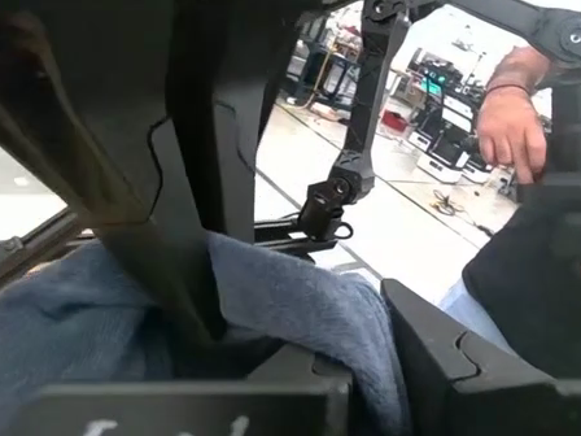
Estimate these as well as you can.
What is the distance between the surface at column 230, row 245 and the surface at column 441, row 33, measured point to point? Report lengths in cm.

536.4 centimetres

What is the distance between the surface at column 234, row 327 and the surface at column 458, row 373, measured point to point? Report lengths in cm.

5.3 centimetres

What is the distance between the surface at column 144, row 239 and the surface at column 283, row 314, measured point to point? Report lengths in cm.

3.1 centimetres

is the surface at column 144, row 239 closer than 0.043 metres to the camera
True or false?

false

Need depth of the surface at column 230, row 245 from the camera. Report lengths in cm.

8.8 centimetres

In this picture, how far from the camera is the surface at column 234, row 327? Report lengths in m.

0.096 metres

